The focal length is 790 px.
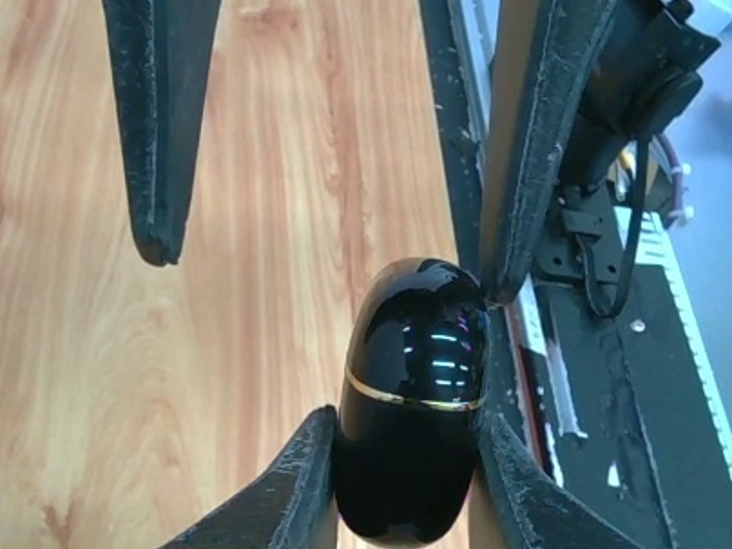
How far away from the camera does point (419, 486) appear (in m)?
0.112

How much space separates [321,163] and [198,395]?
0.174 m

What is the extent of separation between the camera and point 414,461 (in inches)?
4.36

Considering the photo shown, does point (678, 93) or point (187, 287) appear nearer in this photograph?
point (187, 287)

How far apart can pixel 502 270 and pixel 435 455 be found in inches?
1.49

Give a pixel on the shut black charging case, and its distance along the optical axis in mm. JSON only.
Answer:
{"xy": [412, 368], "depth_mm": 112}

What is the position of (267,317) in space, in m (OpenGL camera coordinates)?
(-0.051, -0.023, -0.412)

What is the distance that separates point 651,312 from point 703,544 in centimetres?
15.0

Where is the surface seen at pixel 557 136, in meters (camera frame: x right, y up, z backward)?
(0.031, 0.022, -0.128)

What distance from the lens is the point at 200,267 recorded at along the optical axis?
0.418 metres

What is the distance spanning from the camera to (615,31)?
43.2cm

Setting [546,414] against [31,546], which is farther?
[546,414]

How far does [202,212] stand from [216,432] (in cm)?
12.9

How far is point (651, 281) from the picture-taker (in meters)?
0.509

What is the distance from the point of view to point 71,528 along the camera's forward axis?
1.070ft

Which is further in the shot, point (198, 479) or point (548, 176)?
point (198, 479)

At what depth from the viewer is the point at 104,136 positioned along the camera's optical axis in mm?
448

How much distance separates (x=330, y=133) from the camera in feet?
1.650
